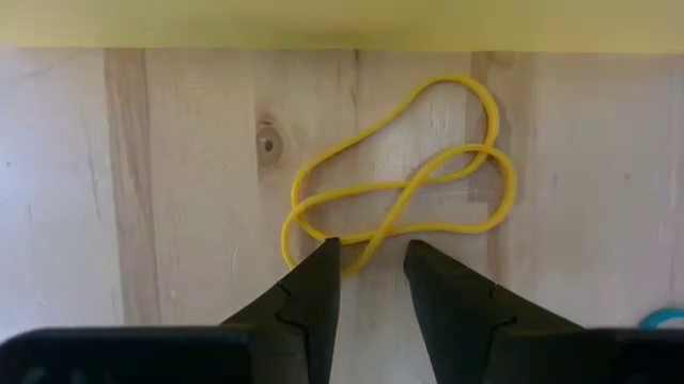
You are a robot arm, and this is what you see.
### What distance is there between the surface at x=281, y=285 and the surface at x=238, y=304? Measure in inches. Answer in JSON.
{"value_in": 1}

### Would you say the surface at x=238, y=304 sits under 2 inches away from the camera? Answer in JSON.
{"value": false}

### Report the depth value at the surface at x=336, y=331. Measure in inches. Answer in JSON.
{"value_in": 4}

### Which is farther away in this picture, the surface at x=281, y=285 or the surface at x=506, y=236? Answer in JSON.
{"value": "surface at x=506, y=236"}

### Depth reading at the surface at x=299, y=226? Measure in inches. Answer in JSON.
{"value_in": 4}

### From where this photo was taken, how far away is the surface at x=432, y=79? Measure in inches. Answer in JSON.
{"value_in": 4}

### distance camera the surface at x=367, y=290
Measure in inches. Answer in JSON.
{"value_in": 4}

